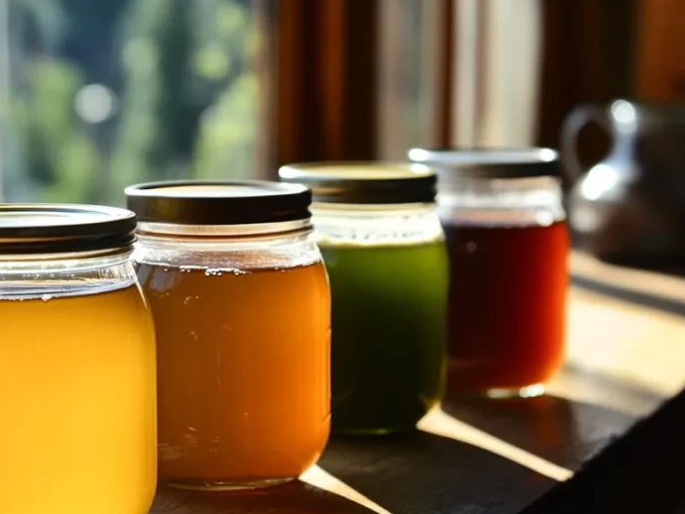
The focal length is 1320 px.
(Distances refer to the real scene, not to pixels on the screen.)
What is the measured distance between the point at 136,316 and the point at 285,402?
133 millimetres

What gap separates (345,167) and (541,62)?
45.9 inches

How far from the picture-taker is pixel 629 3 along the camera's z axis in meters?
2.27

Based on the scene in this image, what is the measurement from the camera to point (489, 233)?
98 centimetres

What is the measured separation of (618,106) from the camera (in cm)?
178

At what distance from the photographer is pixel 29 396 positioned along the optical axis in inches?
24.0

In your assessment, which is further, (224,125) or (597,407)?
(224,125)

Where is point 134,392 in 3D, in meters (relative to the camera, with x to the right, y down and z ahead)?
(-0.10, 0.07, 0.65)

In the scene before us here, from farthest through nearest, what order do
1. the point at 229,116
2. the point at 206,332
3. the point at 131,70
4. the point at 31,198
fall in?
the point at 131,70, the point at 229,116, the point at 31,198, the point at 206,332

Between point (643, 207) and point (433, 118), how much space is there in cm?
31

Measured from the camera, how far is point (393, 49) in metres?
1.60

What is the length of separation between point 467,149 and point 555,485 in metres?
0.37

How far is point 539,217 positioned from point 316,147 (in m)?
0.53

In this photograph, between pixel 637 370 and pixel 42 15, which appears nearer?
pixel 637 370

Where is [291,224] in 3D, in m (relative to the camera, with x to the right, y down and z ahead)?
(-0.03, -0.02, 0.75)

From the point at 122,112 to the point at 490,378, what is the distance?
5.46 feet

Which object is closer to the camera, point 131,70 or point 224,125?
point 224,125

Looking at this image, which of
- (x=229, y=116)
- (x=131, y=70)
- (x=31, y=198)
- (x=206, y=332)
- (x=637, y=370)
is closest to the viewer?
(x=206, y=332)

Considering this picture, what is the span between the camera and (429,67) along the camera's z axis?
5.95ft

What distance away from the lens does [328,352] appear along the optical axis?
0.79 metres

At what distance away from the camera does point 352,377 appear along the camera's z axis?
861 mm

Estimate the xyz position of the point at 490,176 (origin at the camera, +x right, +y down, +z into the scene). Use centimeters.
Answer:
(11, -6, 99)

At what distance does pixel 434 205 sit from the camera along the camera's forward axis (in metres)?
0.89
